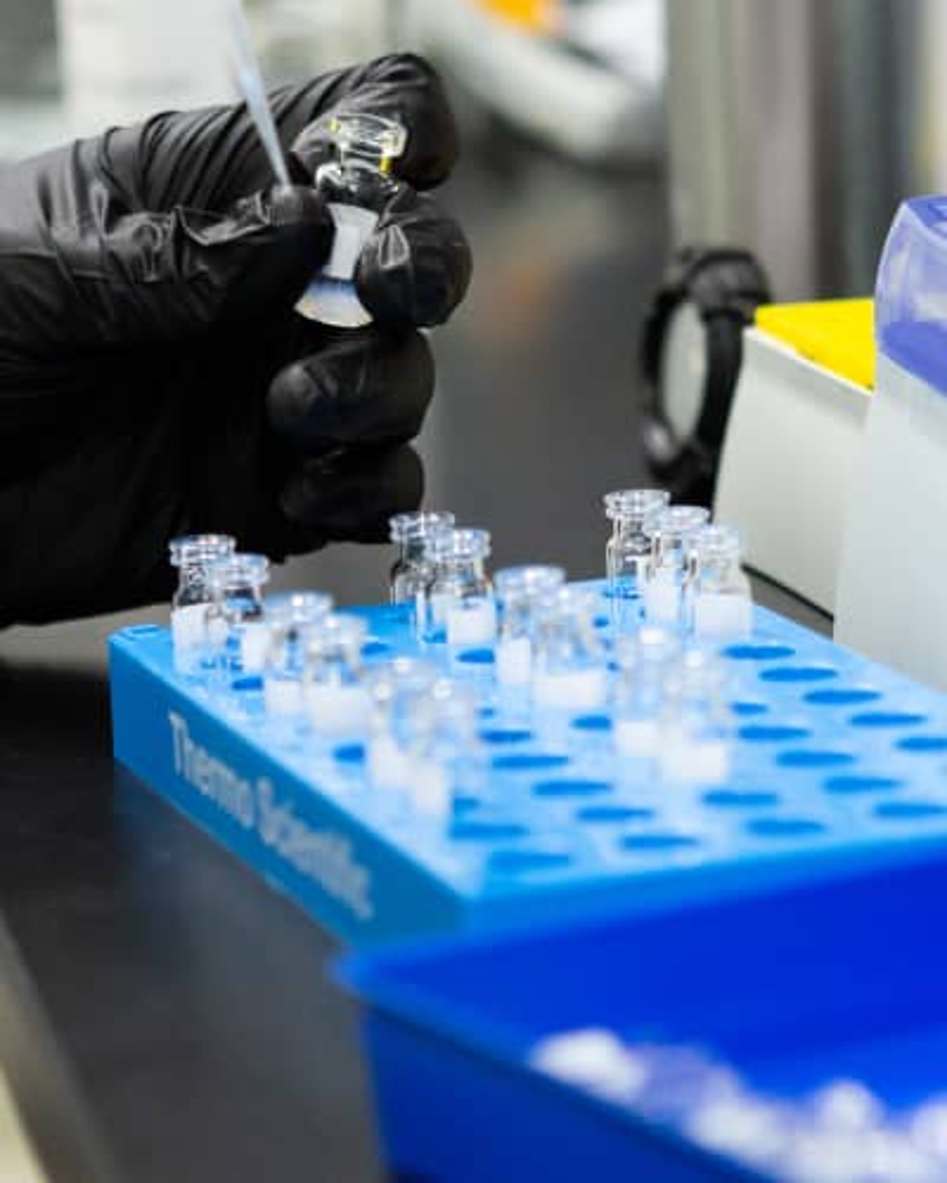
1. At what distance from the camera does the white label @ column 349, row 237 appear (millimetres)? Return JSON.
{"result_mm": 564}
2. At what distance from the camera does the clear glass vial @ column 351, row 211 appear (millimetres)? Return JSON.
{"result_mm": 565}
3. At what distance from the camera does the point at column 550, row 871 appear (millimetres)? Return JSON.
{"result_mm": 446}
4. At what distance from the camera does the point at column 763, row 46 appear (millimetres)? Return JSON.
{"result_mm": 786}
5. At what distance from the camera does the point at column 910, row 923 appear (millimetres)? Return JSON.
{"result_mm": 451}
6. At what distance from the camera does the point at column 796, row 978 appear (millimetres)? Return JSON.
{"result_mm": 445}
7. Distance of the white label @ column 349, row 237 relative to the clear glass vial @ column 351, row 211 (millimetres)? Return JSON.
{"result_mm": 4}
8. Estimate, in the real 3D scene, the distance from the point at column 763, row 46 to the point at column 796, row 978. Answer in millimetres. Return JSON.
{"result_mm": 376}
